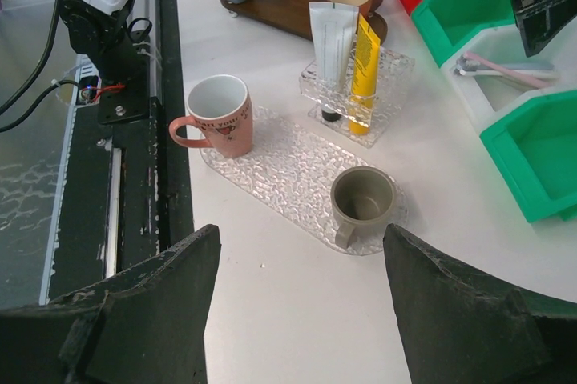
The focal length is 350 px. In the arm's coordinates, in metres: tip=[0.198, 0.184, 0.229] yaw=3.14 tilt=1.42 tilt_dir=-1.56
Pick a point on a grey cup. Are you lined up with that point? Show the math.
Grey cup: at (361, 201)
Where the gripper would land if lowered straight down: (320, 321)
Gap right in the picture ≈ 0.049 m
Gap up in the picture ≈ 0.127 m
Picture right, in the arm's axes = (cos(yaw), sin(yaw)) = (cos(3.14), sin(3.14)) = (-1.000, 0.002)
Picture up, in the arm's axes = (-sin(yaw), cos(yaw)) = (-0.002, -1.000)
Move = gap right × picture right + gap up × picture up = 0.049 × (-1.000, 0.002) + 0.127 × (-0.002, -1.000) = (-0.049, -0.127) m
New position = tip + move = (0.198, 0.184) + (-0.049, -0.127) = (0.149, 0.057) m
Distance to move = √((-0.049)² + (-0.127)²) = 0.136 m
Lined up (within 0.02 m)? 0.136 ≥ 0.02, so no
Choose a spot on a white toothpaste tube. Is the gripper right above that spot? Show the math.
White toothpaste tube: at (332, 48)
Where the gripper would land if lowered straight down: (320, 321)
Gap right in the picture ≈ 0.024 m
Gap up in the picture ≈ 0.259 m
Picture right, in the arm's axes = (cos(yaw), sin(yaw)) = (cos(3.14), sin(3.14)) = (-1.000, 0.002)
Picture up, in the arm's axes = (-sin(yaw), cos(yaw)) = (-0.002, -1.000)
Move = gap right × picture right + gap up × picture up = 0.024 × (-1.000, 0.002) + 0.259 × (-0.002, -1.000) = (-0.025, -0.259) m
New position = tip + move = (0.198, 0.184) + (-0.025, -0.259) = (0.173, -0.075) m
Distance to move = √((-0.025)² + (-0.259)²) = 0.260 m
Lined up (within 0.02 m)? 0.260 ≥ 0.02, so no
